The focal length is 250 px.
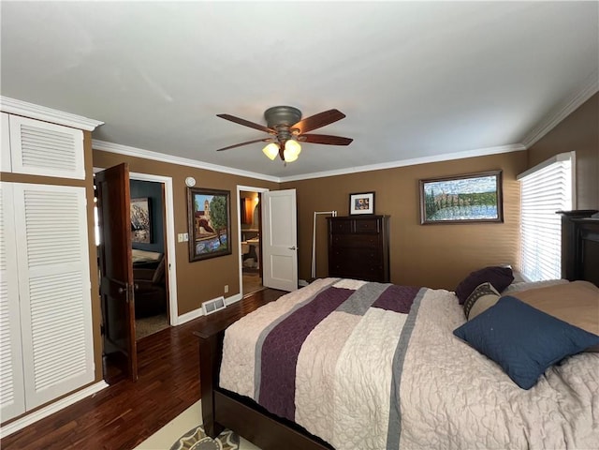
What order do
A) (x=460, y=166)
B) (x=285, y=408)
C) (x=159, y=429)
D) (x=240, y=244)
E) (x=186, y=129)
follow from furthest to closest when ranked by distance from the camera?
(x=240, y=244) → (x=460, y=166) → (x=186, y=129) → (x=159, y=429) → (x=285, y=408)

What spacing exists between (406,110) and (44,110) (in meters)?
2.82

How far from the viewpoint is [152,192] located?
4.77m

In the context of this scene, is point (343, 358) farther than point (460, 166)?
No

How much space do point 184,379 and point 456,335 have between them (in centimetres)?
228

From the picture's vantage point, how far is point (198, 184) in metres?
3.79

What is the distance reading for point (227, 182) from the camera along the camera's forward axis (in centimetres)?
422

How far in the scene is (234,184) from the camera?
4.34 metres

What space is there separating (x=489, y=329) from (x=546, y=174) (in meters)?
2.25

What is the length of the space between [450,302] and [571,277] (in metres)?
0.87

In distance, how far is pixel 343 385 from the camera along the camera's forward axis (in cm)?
124

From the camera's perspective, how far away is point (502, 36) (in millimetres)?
1246

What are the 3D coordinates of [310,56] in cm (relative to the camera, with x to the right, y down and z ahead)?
(6, -92, 137)

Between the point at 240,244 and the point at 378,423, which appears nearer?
the point at 378,423

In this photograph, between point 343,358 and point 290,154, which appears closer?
point 343,358

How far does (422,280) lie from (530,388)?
307cm

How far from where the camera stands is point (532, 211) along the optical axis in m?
2.90

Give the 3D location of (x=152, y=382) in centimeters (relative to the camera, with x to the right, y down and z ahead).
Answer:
(-133, 142, 226)

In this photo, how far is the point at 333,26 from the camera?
1.16 metres

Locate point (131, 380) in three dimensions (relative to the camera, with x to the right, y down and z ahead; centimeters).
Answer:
(-152, 141, 227)

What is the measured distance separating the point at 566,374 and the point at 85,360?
314cm

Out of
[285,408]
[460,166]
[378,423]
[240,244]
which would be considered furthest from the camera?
[240,244]

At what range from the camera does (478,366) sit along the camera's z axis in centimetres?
117
